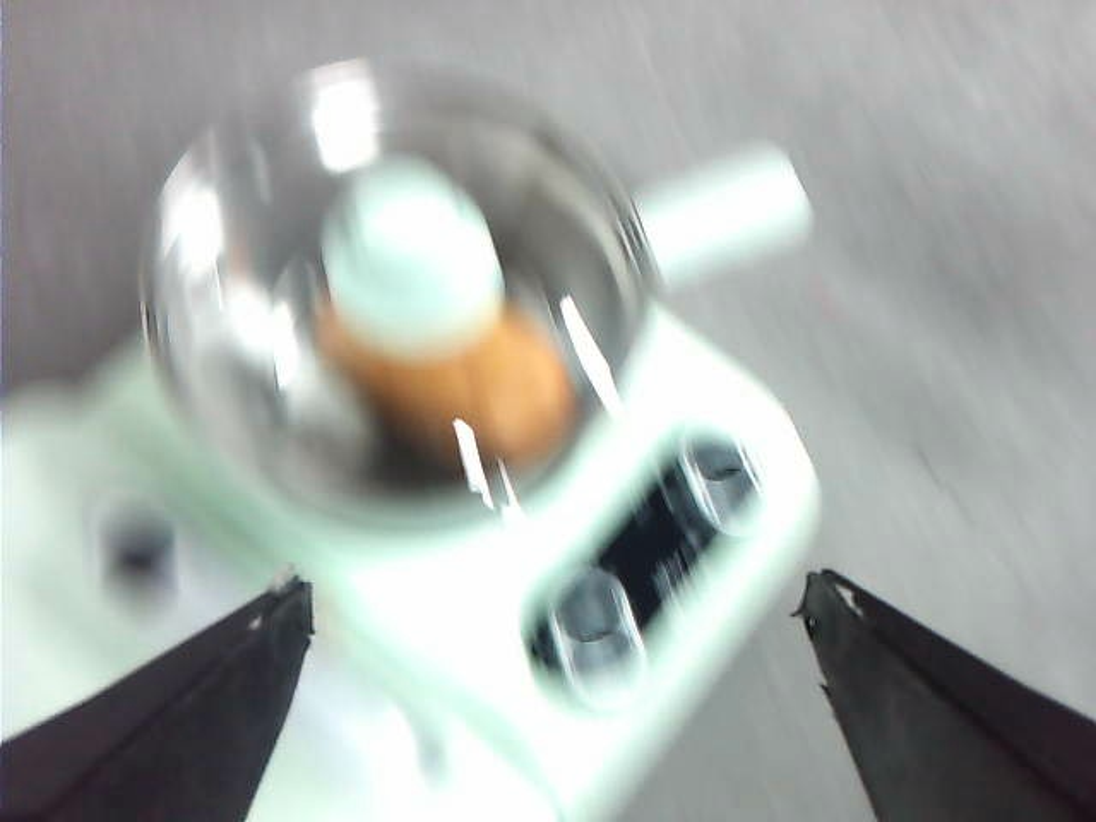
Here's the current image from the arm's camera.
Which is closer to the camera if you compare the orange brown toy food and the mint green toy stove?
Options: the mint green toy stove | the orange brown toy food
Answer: the orange brown toy food
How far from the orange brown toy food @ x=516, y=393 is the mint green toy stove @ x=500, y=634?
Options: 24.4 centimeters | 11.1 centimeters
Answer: 11.1 centimeters
